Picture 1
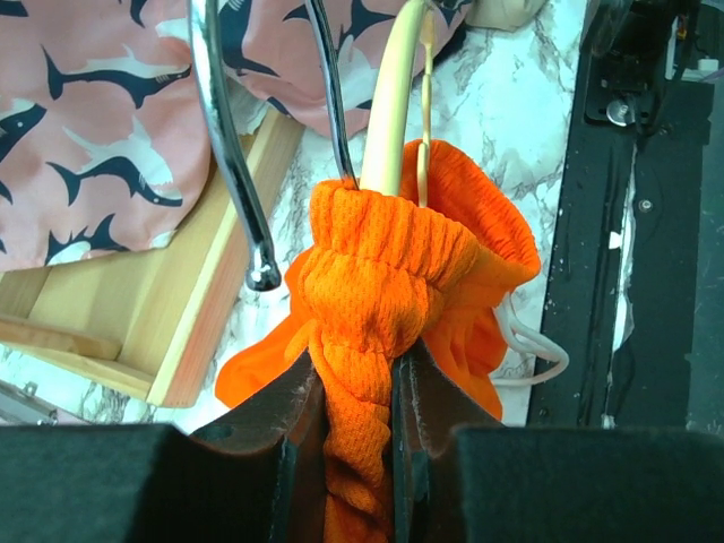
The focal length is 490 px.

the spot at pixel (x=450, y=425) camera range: 7.5 centimeters.
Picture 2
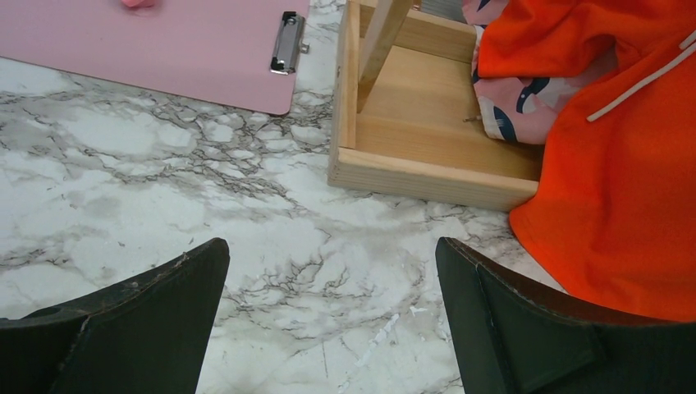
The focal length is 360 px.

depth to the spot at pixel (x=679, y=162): 32.3 centimeters.
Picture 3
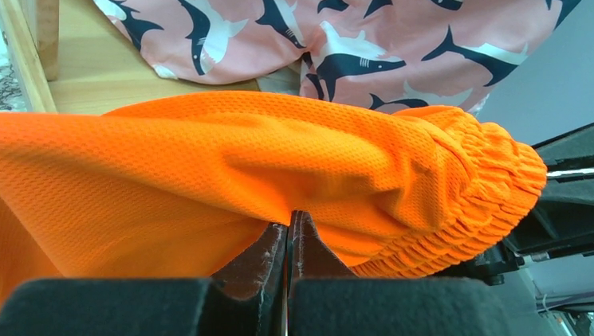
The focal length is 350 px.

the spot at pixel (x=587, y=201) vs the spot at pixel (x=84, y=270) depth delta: 2.5 centimeters.
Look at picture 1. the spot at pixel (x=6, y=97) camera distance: 47.1 centimeters.
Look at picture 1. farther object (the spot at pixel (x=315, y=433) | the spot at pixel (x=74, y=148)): The spot at pixel (x=74, y=148).
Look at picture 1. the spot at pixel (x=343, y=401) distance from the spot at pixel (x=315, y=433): 1.8 centimeters.
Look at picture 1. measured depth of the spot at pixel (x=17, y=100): 47.4 centimeters.
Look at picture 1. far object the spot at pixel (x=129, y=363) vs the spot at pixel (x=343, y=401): The spot at pixel (x=129, y=363).
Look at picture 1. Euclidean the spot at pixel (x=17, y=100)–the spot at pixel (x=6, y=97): 0.8 centimeters.
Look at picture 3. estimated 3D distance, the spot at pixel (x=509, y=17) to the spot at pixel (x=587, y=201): 27.1 centimeters.
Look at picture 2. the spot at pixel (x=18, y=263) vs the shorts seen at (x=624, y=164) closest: The spot at pixel (x=18, y=263).
